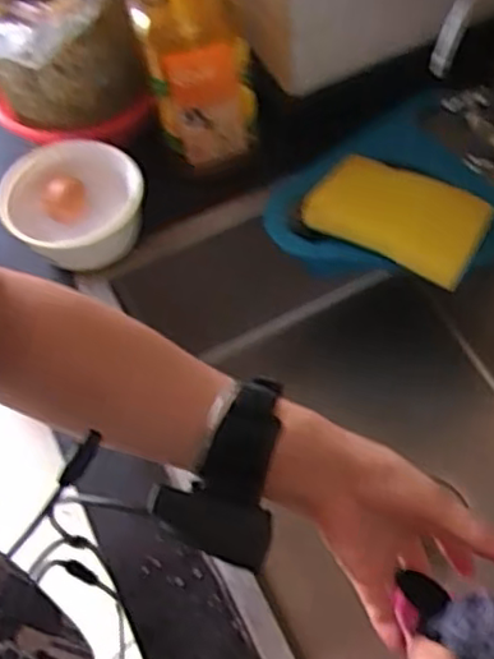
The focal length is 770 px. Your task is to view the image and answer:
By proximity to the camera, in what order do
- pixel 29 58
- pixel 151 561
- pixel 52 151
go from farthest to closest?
pixel 52 151, pixel 29 58, pixel 151 561

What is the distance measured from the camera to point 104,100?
2.546 feet

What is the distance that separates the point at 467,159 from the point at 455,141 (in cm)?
2.6

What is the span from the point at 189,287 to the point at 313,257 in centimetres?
22.4

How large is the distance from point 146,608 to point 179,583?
0.098 ft

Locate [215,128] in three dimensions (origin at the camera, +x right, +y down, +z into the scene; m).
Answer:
(-0.030, -0.193, 0.756)

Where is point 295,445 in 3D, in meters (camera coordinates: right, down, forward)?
(0.028, 0.067, 0.443)

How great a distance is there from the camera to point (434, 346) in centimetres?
89.2

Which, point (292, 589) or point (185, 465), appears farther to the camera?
point (292, 589)

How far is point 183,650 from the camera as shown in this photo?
0.547 m

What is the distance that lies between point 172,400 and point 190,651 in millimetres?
219

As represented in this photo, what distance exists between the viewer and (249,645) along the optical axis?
0.547 meters

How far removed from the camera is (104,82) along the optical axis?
767mm

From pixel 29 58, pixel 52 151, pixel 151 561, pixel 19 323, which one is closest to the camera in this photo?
pixel 19 323

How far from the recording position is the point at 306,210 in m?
0.729

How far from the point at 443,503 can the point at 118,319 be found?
0.215 meters

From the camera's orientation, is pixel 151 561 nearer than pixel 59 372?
No

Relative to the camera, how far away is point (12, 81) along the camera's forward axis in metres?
0.809

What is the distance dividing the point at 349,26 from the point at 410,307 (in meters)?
0.319

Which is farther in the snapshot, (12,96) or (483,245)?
(12,96)

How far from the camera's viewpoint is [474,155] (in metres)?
0.774

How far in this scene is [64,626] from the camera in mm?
420

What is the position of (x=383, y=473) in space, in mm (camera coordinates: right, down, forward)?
(79, 83, 436)
